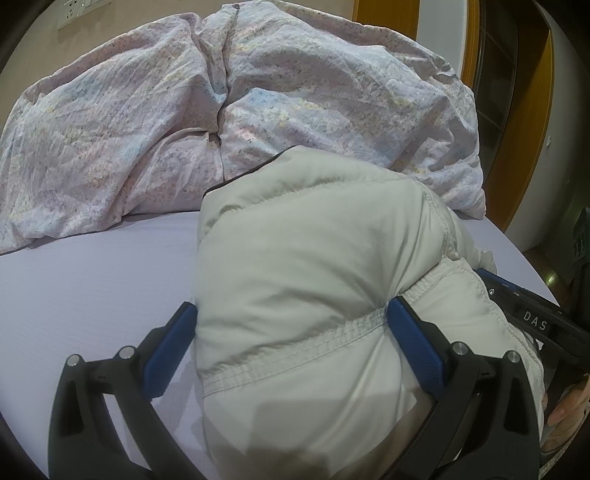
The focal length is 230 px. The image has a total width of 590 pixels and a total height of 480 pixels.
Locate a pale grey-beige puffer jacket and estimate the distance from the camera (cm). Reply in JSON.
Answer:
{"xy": [302, 259], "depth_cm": 9.9}

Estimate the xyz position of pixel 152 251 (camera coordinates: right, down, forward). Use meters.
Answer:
(-0.146, 0.011, 0.201)

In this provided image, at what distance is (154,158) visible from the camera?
24.1 centimetres

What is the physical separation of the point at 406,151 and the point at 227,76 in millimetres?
307

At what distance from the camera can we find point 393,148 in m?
0.304

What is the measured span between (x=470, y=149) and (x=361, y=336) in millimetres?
539

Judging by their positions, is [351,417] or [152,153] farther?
[152,153]

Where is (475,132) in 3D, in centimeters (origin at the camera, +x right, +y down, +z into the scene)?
(41.5, -25.0, 35.2)

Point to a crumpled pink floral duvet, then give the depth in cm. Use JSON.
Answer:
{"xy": [221, 111], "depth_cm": 28.2}

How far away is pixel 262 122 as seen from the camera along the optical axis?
264 mm

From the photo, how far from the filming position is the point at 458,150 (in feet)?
1.152

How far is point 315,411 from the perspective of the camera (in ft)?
0.249

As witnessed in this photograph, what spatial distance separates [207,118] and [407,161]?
1.065 feet

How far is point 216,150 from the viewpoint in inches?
11.42

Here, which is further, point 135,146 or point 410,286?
point 135,146

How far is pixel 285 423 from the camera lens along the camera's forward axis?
7.3 centimetres

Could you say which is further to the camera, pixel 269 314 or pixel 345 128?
pixel 345 128

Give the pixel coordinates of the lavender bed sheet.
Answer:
[92, 288]

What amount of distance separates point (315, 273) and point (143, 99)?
32.1 cm

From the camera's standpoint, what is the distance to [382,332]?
0.341 feet
